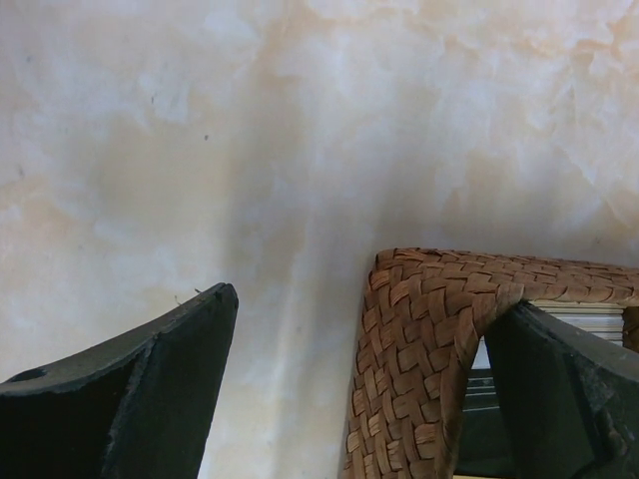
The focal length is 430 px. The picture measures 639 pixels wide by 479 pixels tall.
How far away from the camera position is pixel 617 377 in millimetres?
68

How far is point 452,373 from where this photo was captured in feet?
0.390

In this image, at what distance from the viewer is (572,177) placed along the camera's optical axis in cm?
20.9

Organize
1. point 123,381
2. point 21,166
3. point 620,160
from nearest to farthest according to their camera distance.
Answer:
point 123,381
point 21,166
point 620,160

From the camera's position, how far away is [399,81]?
18.3 cm

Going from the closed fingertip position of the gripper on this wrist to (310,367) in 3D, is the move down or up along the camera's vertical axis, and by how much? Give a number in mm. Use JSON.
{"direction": "down", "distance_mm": 36}

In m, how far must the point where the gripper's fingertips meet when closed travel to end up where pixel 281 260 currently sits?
0.043

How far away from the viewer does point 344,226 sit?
0.604 ft

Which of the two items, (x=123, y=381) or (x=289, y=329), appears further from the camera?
(x=289, y=329)

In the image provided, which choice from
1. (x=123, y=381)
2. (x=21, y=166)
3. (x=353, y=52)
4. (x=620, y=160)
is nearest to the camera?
(x=123, y=381)

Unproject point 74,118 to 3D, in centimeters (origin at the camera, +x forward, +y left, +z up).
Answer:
(15.7, 8.5, 4.2)

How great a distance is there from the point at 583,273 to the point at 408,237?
2.85 inches

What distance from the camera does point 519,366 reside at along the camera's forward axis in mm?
109

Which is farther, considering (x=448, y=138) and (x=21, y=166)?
(x=448, y=138)

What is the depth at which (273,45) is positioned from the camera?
0.170 meters

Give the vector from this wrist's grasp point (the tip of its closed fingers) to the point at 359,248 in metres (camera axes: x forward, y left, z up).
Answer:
(0.038, -0.005, 0.015)

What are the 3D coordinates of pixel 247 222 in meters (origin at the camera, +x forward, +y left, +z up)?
(0.175, 0.028, 0.007)

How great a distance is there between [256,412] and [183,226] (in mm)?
83

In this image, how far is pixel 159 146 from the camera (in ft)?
0.540

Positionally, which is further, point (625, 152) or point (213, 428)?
point (625, 152)

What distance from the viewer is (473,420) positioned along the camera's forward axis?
20.1cm

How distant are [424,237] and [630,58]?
14.9 centimetres

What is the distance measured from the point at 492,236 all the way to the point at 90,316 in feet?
0.571

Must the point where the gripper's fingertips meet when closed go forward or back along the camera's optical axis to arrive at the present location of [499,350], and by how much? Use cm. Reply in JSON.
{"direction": "back", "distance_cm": 2.4}

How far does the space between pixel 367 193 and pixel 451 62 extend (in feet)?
0.231

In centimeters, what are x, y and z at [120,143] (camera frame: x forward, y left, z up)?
(16.1, 7.1, 3.5)

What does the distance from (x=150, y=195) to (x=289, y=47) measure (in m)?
0.078
